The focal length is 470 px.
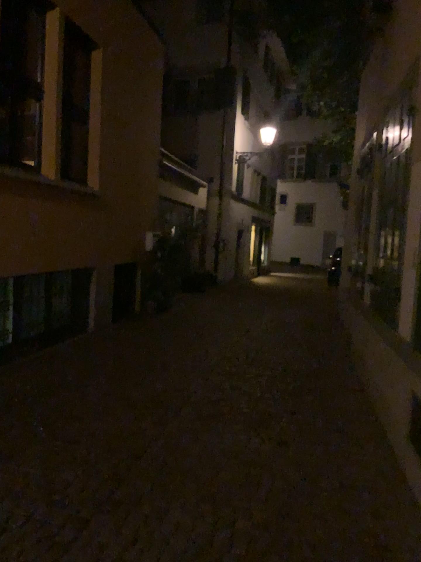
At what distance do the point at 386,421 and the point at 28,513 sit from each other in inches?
103

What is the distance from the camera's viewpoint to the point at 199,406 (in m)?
4.38

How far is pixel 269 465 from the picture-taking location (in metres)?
3.30

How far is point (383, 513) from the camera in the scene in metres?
2.74

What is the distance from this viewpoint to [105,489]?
2.92 m

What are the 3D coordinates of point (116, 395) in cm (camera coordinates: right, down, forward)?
(-89, 114, 447)

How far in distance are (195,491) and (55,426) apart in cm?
135

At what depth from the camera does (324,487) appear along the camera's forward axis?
9.90ft

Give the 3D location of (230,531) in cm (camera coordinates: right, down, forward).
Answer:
(11, 140, 257)

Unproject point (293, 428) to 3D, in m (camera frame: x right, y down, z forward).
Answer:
(0.71, 1.29, 3.96)

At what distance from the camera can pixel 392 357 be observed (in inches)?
154

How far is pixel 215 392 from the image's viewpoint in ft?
15.6

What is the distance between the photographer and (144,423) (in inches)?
153

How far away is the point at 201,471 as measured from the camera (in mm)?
3186
